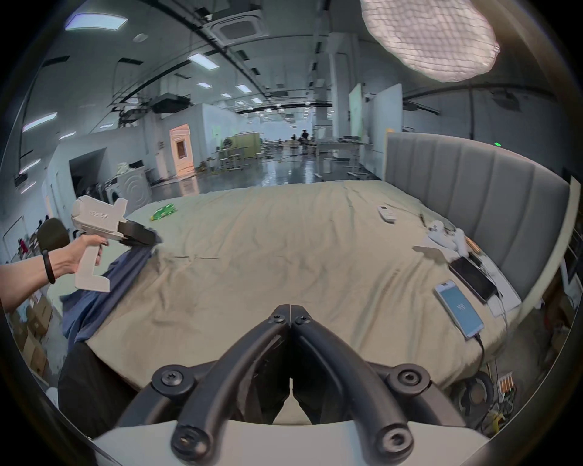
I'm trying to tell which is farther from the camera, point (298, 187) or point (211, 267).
Farther: point (298, 187)
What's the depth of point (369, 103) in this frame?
It's roughly 292.6 centimeters from the lens.
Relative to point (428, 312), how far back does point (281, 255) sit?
by 20.4 centimeters
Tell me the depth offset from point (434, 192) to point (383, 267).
Roughly -21.3 centimeters.
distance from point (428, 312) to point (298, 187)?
Looks like 91.4 centimeters.
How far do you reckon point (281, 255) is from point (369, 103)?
That's roughly 429.0 centimeters.
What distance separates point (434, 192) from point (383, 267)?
My estimate is 54.5 centimeters.
